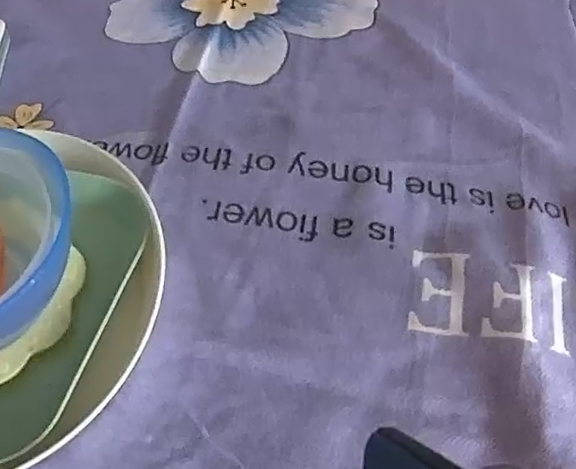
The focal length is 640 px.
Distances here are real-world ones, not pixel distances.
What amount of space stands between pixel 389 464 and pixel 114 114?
0.260 meters

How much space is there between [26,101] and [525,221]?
10.85 inches

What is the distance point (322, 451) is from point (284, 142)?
0.503 feet

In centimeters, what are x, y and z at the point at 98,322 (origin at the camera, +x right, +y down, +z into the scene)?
(-7.2, 3.3, 23.3)

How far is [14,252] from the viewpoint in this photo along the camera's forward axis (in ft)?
0.712

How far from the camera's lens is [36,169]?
0.233m

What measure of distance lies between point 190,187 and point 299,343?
9.4 cm

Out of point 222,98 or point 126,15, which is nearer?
point 222,98

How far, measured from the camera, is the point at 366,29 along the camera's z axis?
0.374 m

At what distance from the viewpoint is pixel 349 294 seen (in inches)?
10.26

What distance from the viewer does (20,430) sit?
20.5cm

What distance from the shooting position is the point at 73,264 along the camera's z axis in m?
0.252

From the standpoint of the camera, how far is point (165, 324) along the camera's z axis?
9.86 inches

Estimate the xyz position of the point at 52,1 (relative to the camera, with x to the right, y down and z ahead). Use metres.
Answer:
(-0.159, -0.168, 0.404)

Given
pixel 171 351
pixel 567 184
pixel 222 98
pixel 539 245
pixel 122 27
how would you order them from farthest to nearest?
pixel 122 27, pixel 222 98, pixel 567 184, pixel 539 245, pixel 171 351

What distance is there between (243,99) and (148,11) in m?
0.113

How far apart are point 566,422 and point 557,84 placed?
0.683 ft

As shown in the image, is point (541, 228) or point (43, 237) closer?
point (43, 237)

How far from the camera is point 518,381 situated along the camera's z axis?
235 mm

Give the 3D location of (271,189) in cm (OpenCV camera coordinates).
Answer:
(-0.7, -2.1, 29.4)

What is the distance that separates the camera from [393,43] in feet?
1.197

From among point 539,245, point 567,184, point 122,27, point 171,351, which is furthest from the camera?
point 122,27

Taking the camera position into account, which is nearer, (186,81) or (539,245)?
(539,245)
